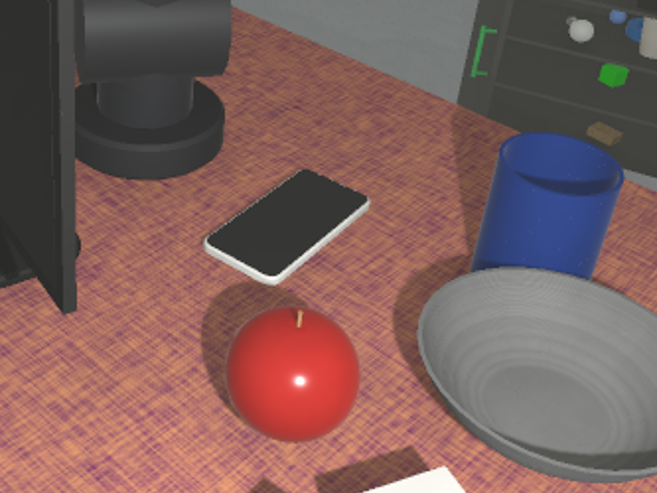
nearest pick (the phone seen at <287, 225>, point <502, 446>) ... point <502, 446>
viewer distance to the bowl seen at <567, 375> ... 702 millimeters
deeper object, point <581, 369> vs point <559, 468> ... point <581, 369>
point <464, 300> depth (from camera) ... 700 millimeters
